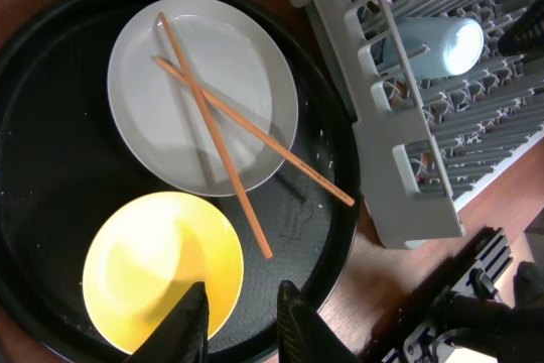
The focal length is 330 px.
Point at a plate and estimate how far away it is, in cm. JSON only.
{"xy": [165, 246], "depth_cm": 28.6}
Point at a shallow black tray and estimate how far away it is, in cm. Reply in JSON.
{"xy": [50, 171], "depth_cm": 25.4}
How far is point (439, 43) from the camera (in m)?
0.351
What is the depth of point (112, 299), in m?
0.256
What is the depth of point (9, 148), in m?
0.242
